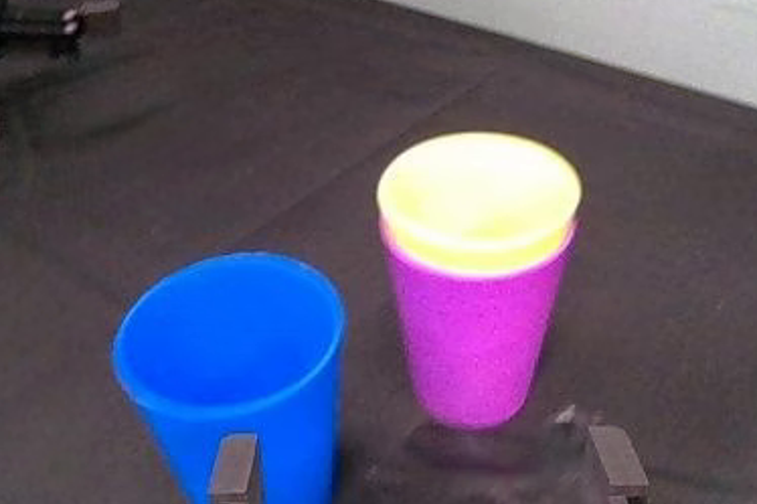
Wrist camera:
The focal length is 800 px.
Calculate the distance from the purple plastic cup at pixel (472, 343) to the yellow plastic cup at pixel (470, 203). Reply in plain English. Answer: That's roughly 4.5 cm.
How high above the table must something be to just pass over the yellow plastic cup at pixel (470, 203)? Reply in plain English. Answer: It reaches 9.4 cm.
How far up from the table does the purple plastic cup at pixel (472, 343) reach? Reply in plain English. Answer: Its top is 7.7 cm up.
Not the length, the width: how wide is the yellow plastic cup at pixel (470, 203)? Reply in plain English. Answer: 6.2 cm or so.
